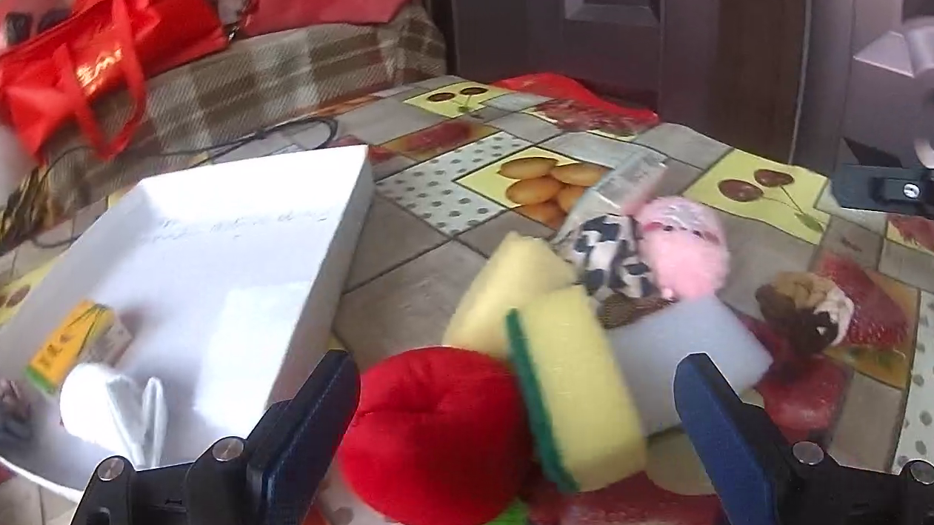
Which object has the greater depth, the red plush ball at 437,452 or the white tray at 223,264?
white tray
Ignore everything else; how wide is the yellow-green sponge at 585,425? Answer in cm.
3
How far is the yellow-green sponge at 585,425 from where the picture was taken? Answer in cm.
12
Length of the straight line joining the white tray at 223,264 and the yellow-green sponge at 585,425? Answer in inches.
11
